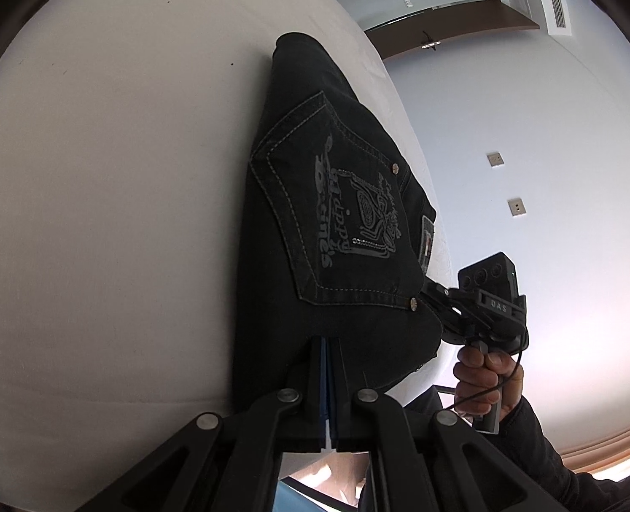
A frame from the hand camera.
Find a white bed and give the pixel. Answer in JSON.
Answer: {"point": [109, 196]}
Estimate how far from the lens point [125, 257] is. In mm, please. No need to be exact. Answer in JSON.
Answer: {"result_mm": 76}
Find the depth of point [137, 346]. In mm, please. No need to be exact. Answer in JSON.
Answer: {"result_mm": 72}
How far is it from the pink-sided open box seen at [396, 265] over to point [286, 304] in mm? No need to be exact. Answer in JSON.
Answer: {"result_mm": null}
